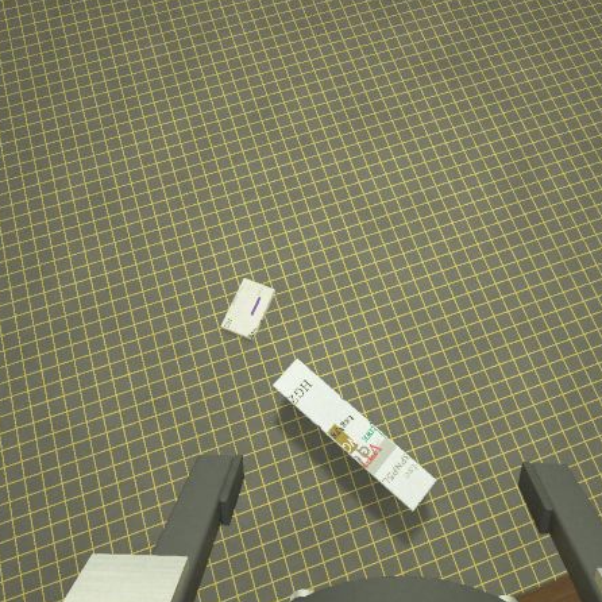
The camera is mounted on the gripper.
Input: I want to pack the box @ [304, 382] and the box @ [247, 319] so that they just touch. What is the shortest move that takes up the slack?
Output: 0.056 meters
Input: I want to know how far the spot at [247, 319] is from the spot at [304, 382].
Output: 0.115 meters
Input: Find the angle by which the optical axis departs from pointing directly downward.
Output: 18°
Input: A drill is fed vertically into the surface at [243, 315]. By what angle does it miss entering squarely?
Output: 0°
